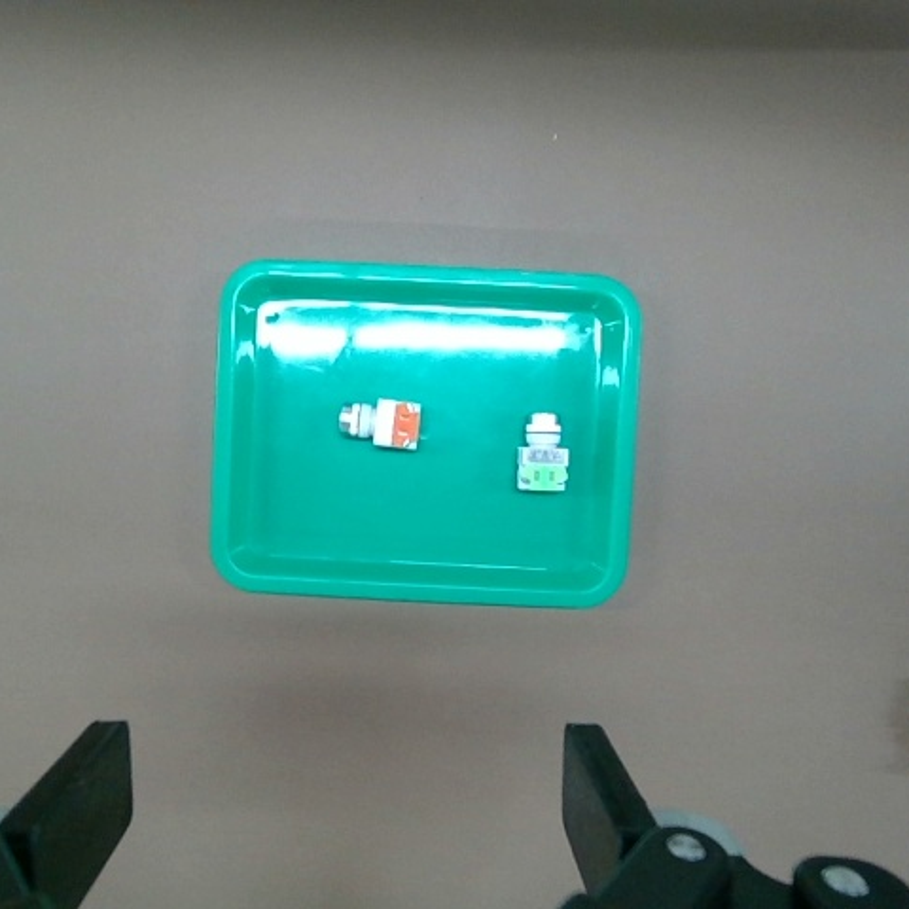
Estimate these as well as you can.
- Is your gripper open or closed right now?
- Your gripper is open, with its fingers spread wide apart.
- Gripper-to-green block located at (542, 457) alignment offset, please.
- 12.5 centimeters to the right, 3.0 centimeters up
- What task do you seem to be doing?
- Probably picking small parts from a tray.
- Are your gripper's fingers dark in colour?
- Yes, they're black.
